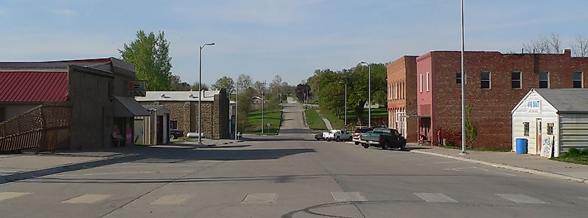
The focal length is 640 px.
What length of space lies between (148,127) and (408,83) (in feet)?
82.5

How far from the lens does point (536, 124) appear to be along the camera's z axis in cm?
3350

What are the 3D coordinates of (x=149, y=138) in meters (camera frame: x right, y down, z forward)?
(-11.71, 2.38, 52.12)

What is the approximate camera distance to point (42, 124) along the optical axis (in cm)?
3058

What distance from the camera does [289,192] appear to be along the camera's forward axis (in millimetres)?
15555

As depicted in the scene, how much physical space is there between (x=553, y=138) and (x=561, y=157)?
1.62 meters

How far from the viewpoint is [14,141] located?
29.8 meters

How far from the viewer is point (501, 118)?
53.2 m

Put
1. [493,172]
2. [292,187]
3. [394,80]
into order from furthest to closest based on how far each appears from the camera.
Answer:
1. [394,80]
2. [493,172]
3. [292,187]

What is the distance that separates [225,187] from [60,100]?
19264 mm

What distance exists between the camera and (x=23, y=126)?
30203mm

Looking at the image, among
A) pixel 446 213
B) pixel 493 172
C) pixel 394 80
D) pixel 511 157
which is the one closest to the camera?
pixel 446 213

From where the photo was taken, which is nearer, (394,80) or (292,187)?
(292,187)

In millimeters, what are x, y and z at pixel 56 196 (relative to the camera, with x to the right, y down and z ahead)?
(-5488, 2022, 14781)

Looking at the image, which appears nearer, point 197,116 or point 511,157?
point 511,157

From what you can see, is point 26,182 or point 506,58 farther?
point 506,58

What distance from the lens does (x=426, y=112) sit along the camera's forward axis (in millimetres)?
54062

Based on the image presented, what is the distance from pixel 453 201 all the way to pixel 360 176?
6724 mm

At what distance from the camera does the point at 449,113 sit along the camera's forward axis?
2087 inches

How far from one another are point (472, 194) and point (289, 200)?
4.59 m

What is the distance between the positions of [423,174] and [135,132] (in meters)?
35.3

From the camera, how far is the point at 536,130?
3331cm

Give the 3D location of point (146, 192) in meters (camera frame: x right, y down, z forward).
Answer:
(-3.65, 2.07, 15.88)
